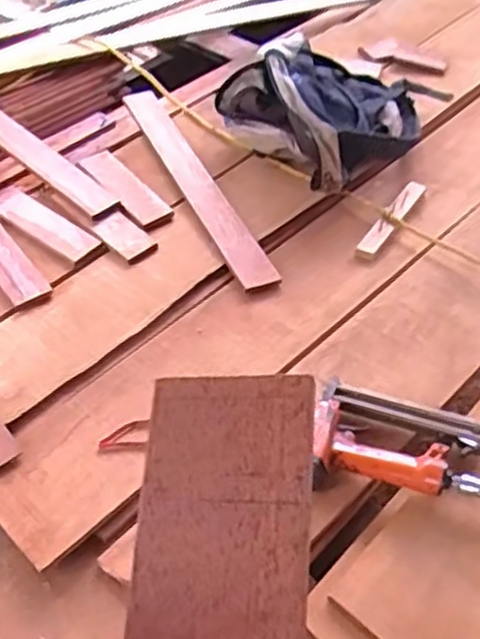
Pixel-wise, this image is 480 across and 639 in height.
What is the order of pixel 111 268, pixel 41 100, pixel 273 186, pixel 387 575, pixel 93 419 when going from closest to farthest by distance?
pixel 387 575 → pixel 93 419 → pixel 111 268 → pixel 273 186 → pixel 41 100

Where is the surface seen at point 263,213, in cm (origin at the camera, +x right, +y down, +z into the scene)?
(4.0, -18.4, 127.3)

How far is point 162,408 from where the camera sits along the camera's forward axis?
282 mm

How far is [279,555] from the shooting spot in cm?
24.6

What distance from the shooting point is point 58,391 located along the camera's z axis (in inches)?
38.12

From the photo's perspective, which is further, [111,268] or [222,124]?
[222,124]

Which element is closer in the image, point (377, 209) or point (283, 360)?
point (283, 360)

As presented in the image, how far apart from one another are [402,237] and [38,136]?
2.597 feet

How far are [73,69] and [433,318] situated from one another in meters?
0.963

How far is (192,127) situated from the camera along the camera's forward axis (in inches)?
56.44

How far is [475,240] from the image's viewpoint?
4.007 feet

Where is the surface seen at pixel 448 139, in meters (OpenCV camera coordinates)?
(0.398, -0.341, 1.438)

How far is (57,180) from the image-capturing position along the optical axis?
1.269 meters

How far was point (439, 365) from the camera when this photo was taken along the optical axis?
1.023 m

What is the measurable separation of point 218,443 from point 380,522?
2.084ft

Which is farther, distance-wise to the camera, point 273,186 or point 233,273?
point 273,186

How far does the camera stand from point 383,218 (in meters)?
1.237

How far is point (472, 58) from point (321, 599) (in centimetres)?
131.4

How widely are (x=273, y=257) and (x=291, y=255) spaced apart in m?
0.030

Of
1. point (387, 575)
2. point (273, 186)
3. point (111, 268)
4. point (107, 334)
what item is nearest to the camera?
point (387, 575)

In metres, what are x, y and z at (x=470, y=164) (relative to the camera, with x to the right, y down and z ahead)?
(0.423, -0.283, 1.383)

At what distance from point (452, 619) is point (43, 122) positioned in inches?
48.40

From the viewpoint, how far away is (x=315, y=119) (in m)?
1.228
